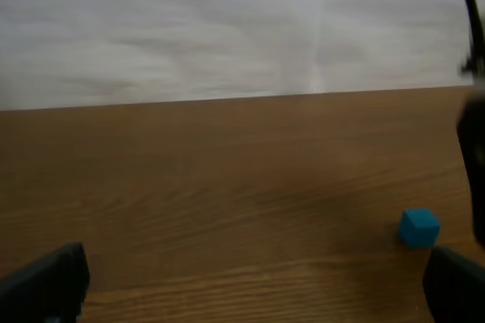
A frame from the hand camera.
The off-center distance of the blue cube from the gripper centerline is 15 centimetres right.
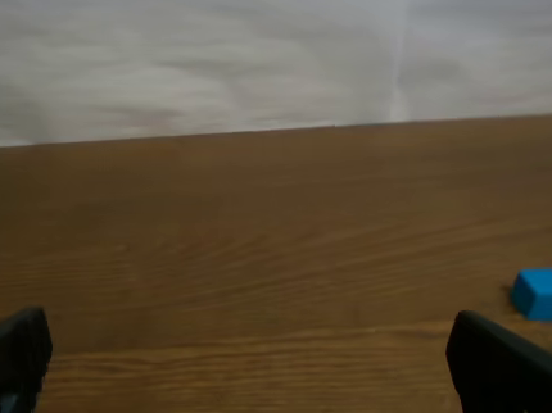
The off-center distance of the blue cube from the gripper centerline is 21 centimetres right.
